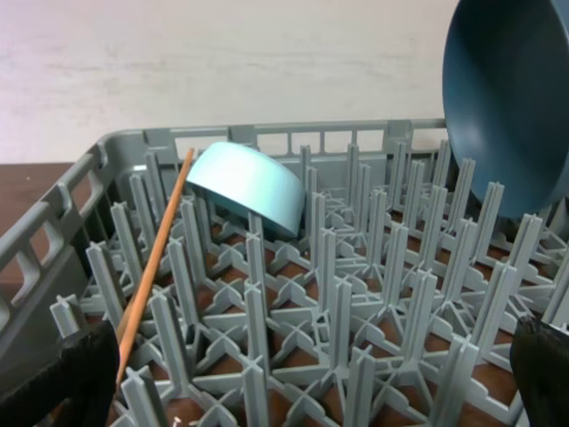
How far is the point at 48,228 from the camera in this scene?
0.316 metres

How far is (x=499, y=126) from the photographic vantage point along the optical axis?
369 millimetres

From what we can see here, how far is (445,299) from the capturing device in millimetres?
311

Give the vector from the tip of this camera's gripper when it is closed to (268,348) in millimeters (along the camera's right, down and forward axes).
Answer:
(-19, 65, 192)

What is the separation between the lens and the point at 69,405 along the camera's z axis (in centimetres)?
7.9

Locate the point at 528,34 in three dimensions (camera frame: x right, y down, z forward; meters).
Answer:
(0.212, -0.156, 0.315)

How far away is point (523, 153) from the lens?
1.133ft

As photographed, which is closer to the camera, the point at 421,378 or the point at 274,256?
the point at 421,378

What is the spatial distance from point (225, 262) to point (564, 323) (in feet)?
0.949

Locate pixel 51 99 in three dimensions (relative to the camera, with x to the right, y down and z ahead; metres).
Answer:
(-0.332, -0.164, 0.576)

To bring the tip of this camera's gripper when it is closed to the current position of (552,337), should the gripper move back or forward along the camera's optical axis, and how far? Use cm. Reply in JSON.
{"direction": "back", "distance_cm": 2.2}

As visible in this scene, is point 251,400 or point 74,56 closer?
point 251,400

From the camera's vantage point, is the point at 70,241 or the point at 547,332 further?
the point at 70,241

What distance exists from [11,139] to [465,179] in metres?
0.639

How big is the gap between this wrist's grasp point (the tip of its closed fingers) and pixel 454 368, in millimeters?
133

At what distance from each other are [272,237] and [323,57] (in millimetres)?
302

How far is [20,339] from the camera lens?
0.852ft

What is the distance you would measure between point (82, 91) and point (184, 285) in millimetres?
424

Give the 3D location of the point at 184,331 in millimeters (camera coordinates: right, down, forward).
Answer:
(-76, 90, 301)

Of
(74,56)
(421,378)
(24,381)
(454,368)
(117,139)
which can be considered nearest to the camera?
(24,381)

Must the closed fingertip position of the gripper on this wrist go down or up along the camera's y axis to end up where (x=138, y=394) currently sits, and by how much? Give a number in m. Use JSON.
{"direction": "down", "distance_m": 0.048}

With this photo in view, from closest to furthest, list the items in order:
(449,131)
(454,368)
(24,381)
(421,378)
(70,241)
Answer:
(24,381) < (454,368) < (421,378) < (70,241) < (449,131)

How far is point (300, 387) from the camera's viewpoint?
0.263m

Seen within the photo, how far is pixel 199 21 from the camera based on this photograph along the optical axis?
52.5cm

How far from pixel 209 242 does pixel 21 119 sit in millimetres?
401

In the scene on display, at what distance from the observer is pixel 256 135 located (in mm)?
454

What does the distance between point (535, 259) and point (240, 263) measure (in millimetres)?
286
